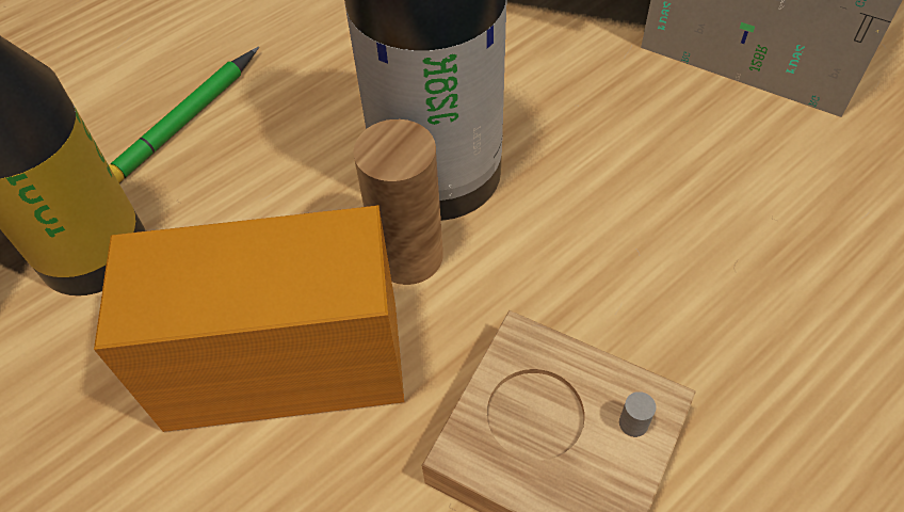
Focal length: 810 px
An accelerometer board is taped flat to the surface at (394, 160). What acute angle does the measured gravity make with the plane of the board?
90°
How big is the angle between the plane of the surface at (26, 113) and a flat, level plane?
67°
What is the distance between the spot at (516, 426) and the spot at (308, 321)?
8.8 centimetres
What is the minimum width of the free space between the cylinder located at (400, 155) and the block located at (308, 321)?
1.1 centimetres
